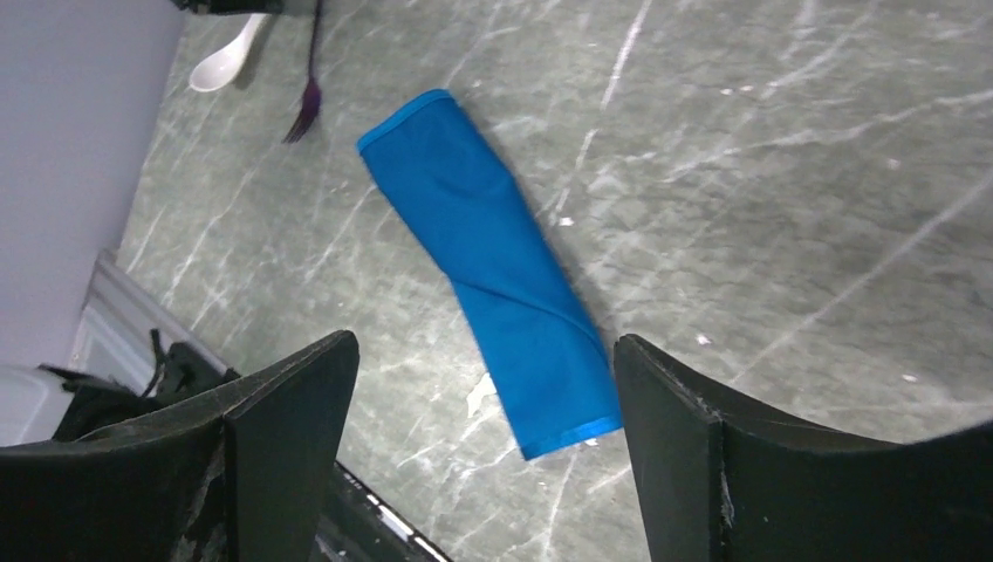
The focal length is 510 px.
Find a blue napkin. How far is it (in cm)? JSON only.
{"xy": [443, 178], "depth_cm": 35.7}
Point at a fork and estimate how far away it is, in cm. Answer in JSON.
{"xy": [312, 93], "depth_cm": 45.2}
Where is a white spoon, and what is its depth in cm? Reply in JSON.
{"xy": [218, 67], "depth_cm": 50.2}
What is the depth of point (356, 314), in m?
0.419
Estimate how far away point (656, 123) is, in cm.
31.3
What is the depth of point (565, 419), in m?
0.299
